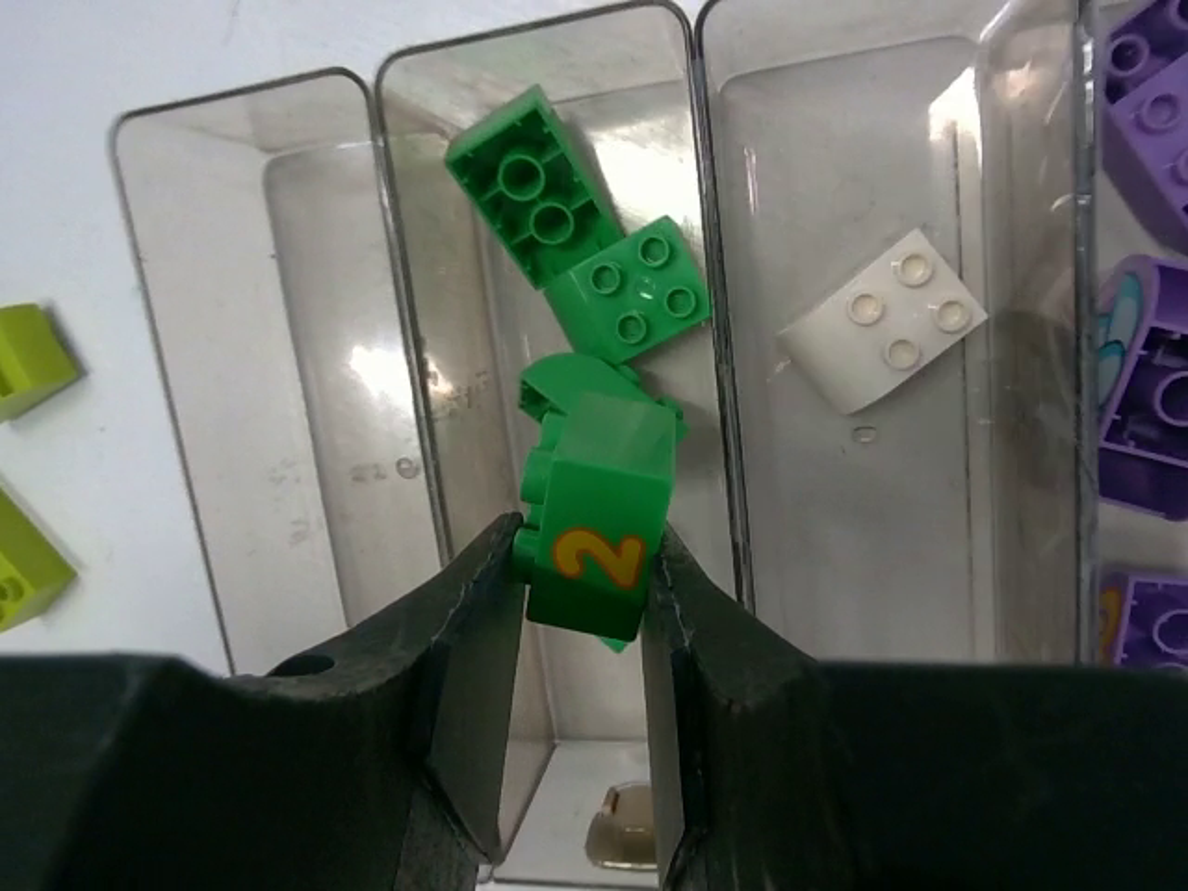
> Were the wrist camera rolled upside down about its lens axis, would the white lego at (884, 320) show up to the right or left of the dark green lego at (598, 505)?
left
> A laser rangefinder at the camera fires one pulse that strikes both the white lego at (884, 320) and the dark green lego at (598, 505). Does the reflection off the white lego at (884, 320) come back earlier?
no
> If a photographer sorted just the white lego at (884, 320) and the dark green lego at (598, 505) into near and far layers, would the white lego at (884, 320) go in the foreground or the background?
the background
